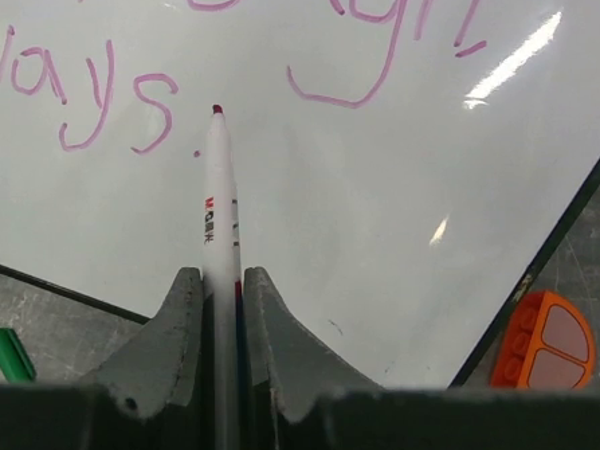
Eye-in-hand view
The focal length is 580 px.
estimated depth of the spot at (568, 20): 22.5 centimetres.
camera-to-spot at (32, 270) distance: 30.7 centimetres.
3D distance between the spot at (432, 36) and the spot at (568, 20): 4.8 centimetres.
